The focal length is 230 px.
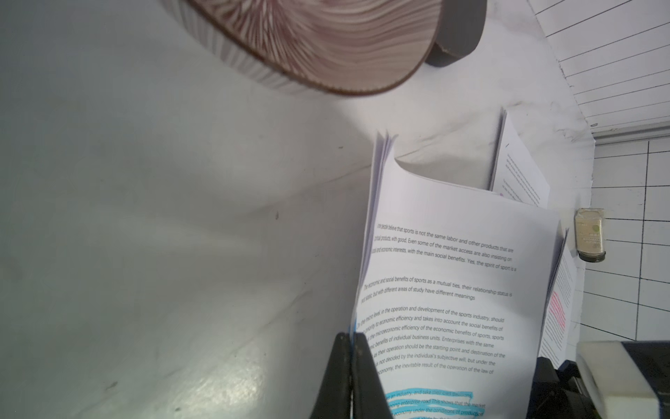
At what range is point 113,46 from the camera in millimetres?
80

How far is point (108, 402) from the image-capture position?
82 mm

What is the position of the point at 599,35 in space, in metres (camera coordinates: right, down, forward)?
(0.390, -0.256, 0.363)

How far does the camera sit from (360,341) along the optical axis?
0.285ft

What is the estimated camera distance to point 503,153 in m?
0.273

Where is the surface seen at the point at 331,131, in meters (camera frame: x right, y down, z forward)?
(-0.009, -0.042, 0.133)

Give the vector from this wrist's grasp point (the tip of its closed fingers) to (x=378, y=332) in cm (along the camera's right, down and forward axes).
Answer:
(2.0, 2.5, 5.9)

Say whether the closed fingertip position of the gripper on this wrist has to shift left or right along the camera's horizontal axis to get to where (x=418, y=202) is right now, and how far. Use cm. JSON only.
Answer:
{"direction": "right", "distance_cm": 4.8}

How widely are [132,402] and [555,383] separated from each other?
0.280 metres

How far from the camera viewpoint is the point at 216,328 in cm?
10.2

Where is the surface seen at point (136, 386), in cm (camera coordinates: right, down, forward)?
(-7.8, 6.1, 8.6)

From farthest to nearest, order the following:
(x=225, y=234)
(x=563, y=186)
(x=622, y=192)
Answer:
(x=622, y=192) > (x=563, y=186) > (x=225, y=234)

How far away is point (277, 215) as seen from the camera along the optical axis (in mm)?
116

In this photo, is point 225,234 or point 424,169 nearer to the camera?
point 225,234

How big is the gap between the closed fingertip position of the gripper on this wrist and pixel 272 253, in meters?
0.052

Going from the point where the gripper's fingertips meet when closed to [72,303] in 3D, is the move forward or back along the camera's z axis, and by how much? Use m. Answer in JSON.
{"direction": "back", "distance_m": 0.019}

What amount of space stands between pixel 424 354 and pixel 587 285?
77.3cm

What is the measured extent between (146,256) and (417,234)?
142mm

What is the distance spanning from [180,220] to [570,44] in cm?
58.4

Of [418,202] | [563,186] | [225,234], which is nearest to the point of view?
[225,234]

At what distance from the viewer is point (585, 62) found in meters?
0.415

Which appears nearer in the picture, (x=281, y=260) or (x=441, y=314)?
(x=281, y=260)

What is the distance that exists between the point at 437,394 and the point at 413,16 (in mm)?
222

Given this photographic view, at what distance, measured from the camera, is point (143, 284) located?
8.7cm

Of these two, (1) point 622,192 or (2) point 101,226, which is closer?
(2) point 101,226

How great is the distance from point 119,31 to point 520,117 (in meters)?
0.377

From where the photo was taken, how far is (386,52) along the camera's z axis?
0.325ft
